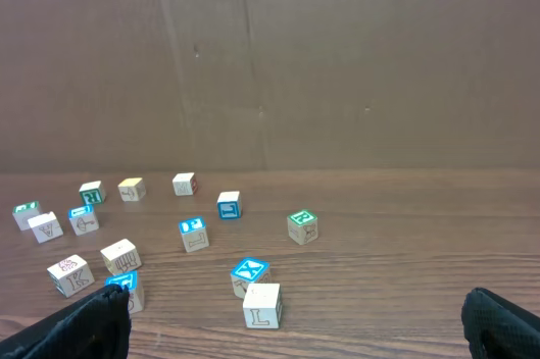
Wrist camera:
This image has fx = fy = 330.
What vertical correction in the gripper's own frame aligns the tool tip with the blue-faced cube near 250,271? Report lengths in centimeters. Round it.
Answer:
down 15
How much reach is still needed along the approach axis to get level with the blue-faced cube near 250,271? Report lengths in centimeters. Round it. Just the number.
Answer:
20
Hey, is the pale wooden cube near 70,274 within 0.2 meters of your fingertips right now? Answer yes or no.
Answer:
No.
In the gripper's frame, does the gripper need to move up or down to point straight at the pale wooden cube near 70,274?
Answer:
down
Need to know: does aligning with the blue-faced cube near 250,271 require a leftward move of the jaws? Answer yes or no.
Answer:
Yes.
